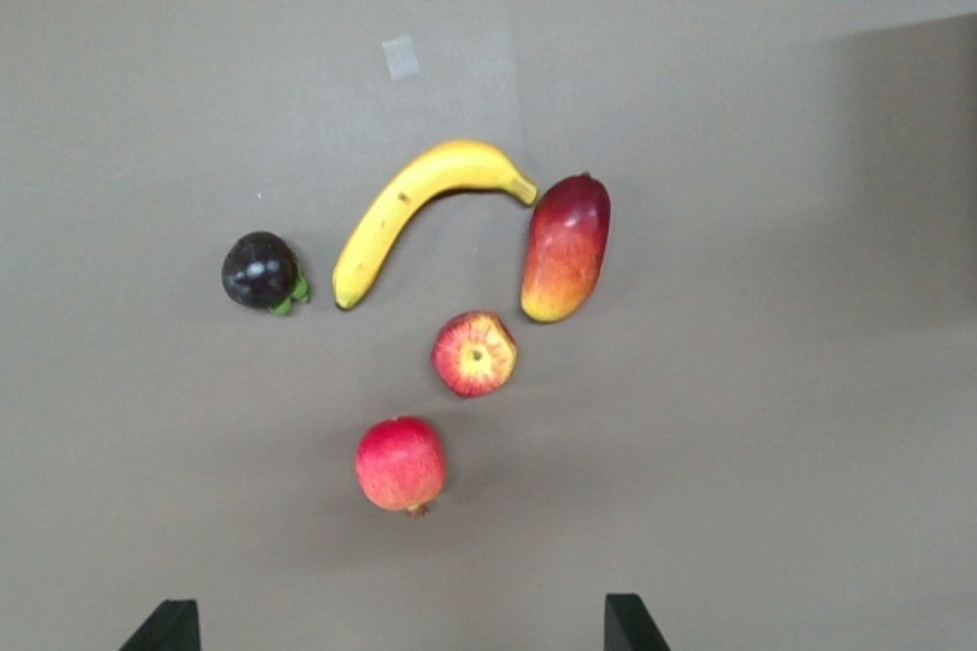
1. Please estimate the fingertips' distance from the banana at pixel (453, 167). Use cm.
43.4
